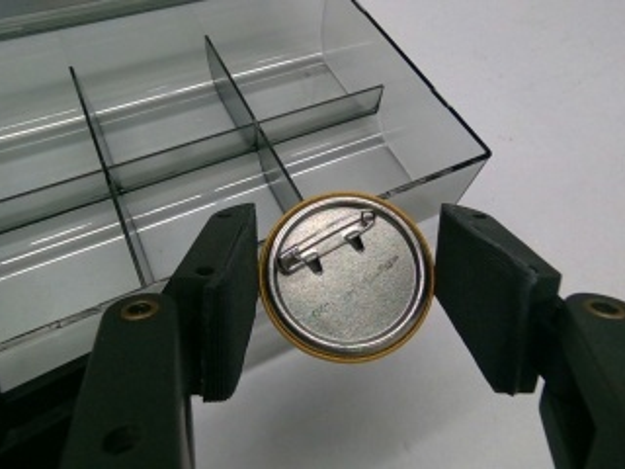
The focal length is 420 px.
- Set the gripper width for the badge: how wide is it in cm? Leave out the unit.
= 4.0
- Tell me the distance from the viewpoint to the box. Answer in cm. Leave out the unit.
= 17.0
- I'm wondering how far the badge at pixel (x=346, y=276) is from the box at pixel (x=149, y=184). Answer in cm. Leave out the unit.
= 10.7
